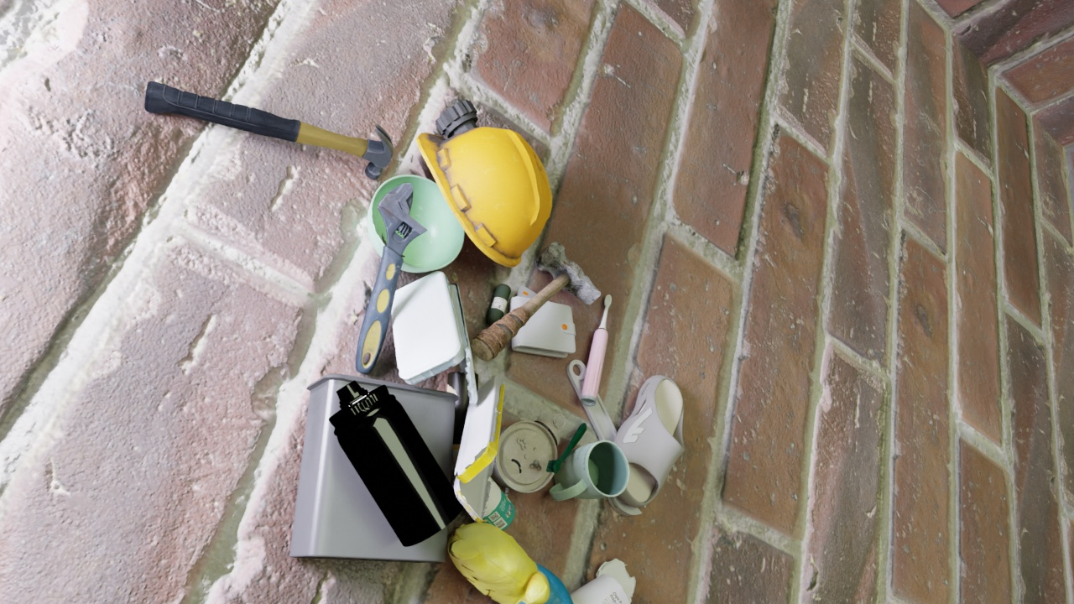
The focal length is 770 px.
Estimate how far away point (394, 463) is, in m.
0.884
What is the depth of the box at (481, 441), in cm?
101.0
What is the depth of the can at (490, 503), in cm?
108.4
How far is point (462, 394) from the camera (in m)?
1.097
